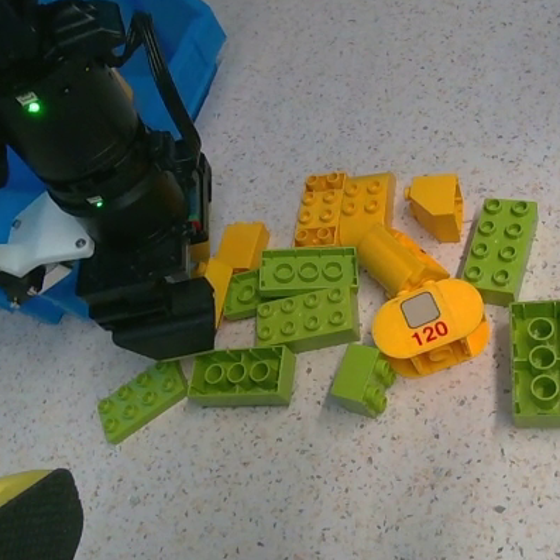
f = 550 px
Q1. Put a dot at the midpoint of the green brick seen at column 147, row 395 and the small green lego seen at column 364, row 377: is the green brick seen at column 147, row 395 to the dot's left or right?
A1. left

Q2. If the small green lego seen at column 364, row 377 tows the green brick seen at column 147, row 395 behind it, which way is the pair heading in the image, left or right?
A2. right

